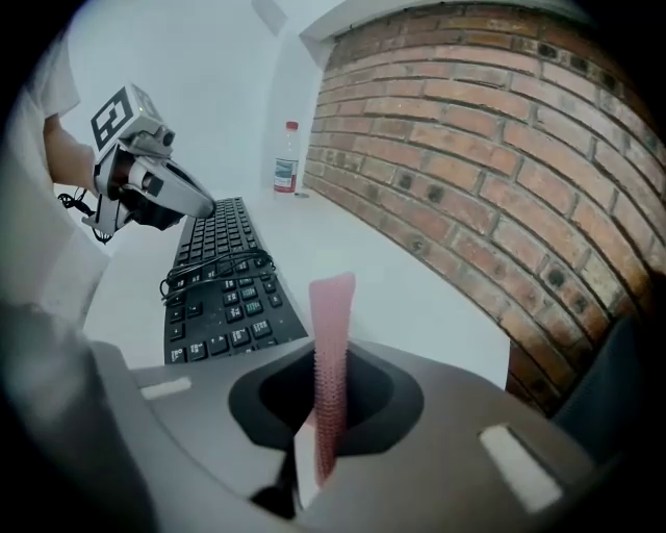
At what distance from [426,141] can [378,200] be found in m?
0.190

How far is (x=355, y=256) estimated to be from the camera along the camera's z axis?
0.301 m

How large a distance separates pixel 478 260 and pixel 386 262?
18.9 centimetres

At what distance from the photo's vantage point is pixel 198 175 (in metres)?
0.462

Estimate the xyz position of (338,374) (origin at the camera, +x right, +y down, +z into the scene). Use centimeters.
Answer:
(0.3, 6.0, 7.2)

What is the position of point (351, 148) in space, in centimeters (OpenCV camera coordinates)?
(5.7, -35.4, 43.4)

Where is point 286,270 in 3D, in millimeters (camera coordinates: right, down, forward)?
(-70, 15, 230)

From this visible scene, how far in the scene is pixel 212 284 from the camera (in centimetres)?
14.7

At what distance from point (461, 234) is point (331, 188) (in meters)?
0.443

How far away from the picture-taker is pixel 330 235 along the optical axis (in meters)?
0.347

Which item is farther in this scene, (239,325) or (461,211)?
(461,211)

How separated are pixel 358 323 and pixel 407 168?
35.6cm

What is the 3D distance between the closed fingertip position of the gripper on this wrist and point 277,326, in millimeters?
49

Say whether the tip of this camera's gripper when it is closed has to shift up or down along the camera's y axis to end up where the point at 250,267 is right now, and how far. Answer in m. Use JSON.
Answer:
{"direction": "up", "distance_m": 0.045}

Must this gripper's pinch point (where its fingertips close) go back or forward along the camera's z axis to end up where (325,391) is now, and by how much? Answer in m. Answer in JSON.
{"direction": "back", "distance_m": 0.036}

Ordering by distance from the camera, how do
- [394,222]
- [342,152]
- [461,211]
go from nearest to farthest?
1. [461,211]
2. [394,222]
3. [342,152]

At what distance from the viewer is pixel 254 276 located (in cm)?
16.6

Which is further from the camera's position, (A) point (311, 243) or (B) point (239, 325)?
(A) point (311, 243)

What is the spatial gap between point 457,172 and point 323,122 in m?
0.532

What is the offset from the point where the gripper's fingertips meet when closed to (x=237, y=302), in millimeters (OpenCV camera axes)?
(-87, -11, 32)

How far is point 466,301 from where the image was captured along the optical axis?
0.262 m

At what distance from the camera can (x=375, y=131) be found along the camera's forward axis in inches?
13.94

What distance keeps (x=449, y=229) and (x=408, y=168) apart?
170mm

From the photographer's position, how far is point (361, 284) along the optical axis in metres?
0.241

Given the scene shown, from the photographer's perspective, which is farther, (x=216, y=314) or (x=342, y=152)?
(x=342, y=152)

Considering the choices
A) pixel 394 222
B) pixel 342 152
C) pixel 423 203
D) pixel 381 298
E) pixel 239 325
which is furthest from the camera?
pixel 342 152

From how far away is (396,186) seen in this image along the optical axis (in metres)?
0.355
